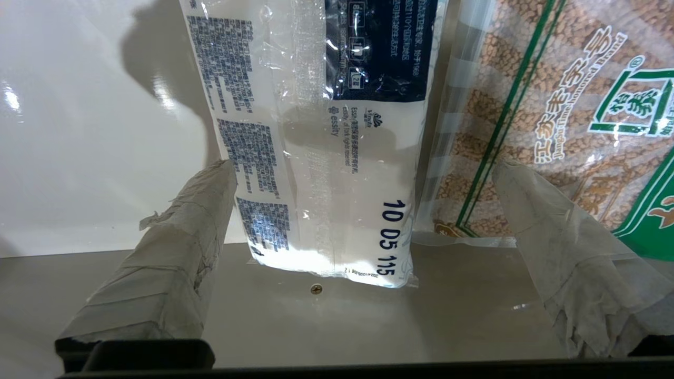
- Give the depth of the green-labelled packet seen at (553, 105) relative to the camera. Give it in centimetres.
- It's 13.2 cm away.
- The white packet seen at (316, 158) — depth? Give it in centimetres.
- I'd estimate 14.5 cm.
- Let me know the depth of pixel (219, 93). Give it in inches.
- Looks like 5.2 in.
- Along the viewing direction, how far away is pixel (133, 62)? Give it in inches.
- Maybe 6.0 in.
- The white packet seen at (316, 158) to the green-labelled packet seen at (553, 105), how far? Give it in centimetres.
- Best guess: 9.6 cm.
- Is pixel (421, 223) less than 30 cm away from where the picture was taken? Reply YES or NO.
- YES
